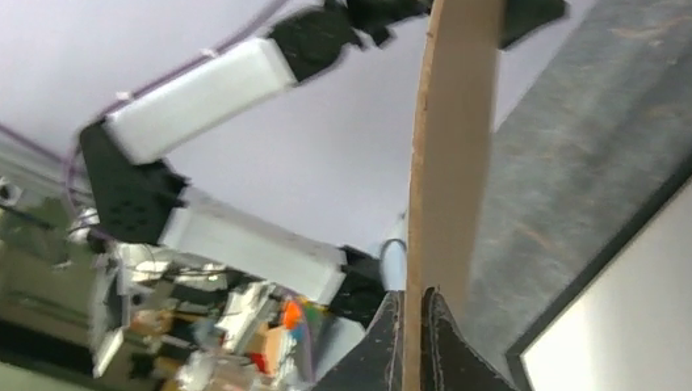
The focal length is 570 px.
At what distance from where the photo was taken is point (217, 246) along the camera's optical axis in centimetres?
62.4

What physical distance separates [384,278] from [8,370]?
13.438ft

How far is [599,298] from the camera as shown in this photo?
1.533 feet

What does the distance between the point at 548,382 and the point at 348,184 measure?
0.559m

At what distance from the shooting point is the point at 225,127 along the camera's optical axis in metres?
0.925

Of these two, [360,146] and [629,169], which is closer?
[629,169]

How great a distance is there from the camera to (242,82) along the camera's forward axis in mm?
566

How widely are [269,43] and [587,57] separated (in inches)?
15.24

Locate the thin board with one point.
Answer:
[457,120]

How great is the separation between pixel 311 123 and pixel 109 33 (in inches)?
11.90

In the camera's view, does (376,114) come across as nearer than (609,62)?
No

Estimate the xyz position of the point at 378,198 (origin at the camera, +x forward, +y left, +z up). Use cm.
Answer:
(98.9, -6.0, -0.7)

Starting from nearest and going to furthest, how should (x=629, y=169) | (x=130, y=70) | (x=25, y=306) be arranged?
1. (x=629, y=169)
2. (x=130, y=70)
3. (x=25, y=306)

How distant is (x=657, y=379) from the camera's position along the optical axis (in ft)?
1.235

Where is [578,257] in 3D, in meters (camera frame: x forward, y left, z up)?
(0.519, -0.224, -0.060)

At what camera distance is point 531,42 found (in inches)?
32.17

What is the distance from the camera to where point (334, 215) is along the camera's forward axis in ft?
3.315

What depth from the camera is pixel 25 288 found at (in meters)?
4.113
